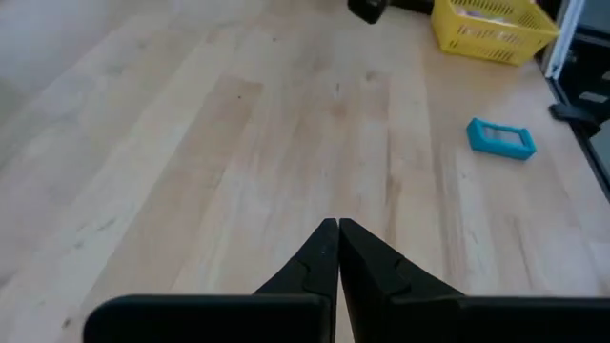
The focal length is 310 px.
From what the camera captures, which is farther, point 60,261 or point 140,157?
point 140,157

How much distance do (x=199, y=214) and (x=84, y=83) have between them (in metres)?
0.19

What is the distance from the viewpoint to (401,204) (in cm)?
26.7

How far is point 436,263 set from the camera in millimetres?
237

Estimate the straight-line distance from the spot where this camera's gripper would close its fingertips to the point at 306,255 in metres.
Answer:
0.04

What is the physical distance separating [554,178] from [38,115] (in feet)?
1.62

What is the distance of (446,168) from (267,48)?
0.823ft

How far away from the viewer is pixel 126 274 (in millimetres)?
198

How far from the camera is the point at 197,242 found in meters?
0.22

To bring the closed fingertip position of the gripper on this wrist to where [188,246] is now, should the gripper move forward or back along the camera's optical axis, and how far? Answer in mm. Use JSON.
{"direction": "forward", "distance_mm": 106}

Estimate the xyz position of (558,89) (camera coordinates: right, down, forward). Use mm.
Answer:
(352, -120, 429)

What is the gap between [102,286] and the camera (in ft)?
0.63

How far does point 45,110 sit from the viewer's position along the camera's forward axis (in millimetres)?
270

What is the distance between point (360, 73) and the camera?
377 mm

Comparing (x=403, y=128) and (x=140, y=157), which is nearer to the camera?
(x=140, y=157)

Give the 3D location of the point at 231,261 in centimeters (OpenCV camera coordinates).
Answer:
(-5.3, 6.0, 21.4)

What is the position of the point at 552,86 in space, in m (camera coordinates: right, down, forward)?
(0.346, -0.125, 0.432)

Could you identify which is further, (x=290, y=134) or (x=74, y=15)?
(x=74, y=15)

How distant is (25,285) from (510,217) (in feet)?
1.20

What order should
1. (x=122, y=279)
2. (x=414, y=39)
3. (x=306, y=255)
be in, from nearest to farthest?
(x=306, y=255), (x=122, y=279), (x=414, y=39)

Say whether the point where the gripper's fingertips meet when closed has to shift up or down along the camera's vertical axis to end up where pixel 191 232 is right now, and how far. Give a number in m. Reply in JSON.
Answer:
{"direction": "down", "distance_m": 0.022}

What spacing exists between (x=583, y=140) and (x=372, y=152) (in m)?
0.28

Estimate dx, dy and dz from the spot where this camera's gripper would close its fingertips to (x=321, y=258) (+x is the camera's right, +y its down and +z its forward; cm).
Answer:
(-0.7, 0.1, -3.6)

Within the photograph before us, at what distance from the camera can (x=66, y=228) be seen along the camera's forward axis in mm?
210

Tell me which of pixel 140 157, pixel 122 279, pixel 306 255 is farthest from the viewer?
pixel 140 157

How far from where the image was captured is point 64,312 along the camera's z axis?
180 mm

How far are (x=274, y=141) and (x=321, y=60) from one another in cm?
15.3
